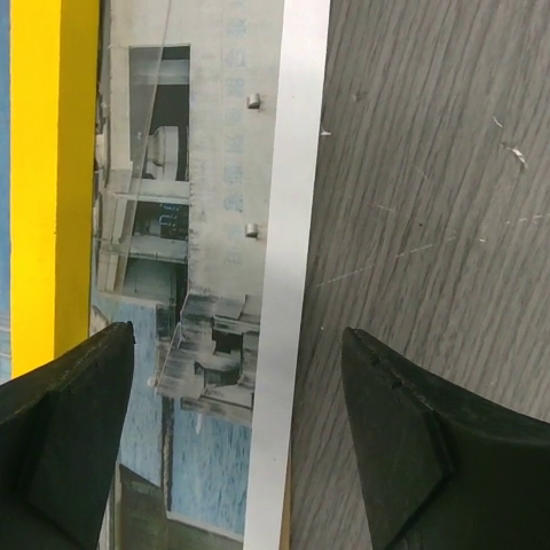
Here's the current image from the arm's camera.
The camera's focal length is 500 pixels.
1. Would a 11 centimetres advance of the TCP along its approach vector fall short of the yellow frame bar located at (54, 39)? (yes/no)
no
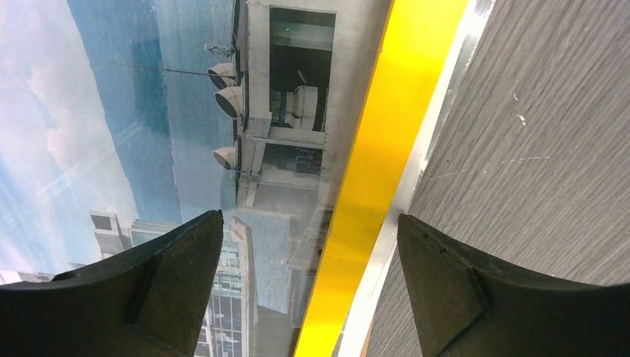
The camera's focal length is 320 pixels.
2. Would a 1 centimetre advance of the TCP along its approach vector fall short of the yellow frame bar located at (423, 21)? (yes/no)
yes
